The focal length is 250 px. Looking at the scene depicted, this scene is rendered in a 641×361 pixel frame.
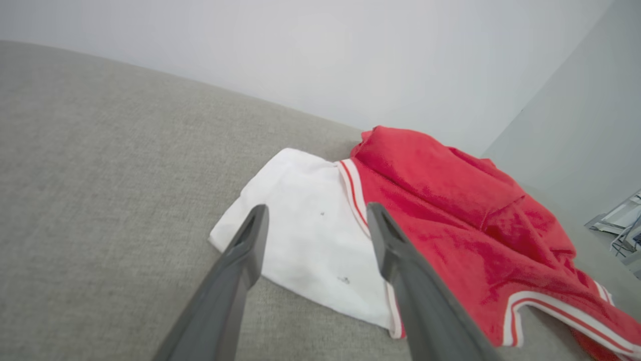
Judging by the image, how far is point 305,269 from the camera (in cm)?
16.4

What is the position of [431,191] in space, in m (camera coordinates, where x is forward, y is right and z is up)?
(0.231, 0.106, -0.016)

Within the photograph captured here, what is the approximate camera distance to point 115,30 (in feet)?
1.327

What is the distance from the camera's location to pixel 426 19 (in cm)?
47.7

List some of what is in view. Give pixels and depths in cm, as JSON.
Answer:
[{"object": "pale wall", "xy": [350, 50], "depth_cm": 49.3}]

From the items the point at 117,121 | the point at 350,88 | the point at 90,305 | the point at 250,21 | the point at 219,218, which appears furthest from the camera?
the point at 350,88

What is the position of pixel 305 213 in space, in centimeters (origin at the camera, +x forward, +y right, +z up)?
(19.2, -1.0, -3.0)

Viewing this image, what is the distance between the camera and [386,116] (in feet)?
1.987

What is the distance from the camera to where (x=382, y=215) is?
0.095 meters

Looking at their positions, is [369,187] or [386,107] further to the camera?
[386,107]

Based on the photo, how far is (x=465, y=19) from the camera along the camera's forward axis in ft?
1.600

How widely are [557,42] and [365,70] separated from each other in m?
0.470

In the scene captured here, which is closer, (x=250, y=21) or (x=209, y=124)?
(x=209, y=124)

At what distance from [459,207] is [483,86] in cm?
51.6

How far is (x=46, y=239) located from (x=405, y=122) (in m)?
0.639

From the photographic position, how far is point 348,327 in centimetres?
14.9

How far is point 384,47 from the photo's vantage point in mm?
500

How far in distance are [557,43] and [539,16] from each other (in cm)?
10.0
